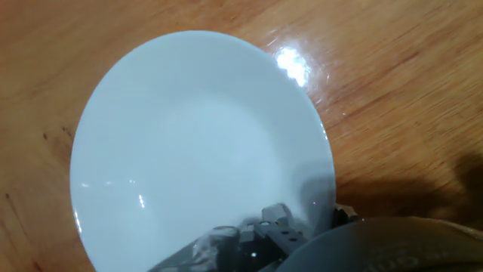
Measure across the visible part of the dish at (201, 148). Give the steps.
Real size: about 17.9 cm
Edges: (70, 171), (318, 117)
Size in the image = sqrt((318 - 70)^2 + (171 - 117)^2) = 254 px
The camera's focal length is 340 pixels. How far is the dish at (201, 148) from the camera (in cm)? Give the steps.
Depth = focal length * real size / size in the image = 340 * 17.9 / 254 = 24.0 cm
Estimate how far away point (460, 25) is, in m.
0.249
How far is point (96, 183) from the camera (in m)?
0.247
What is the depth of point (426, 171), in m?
0.253
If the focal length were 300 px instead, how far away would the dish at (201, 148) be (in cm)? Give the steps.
Depth = focal length * real size / size in the image = 300 * 17.9 / 254 = 21.1 cm
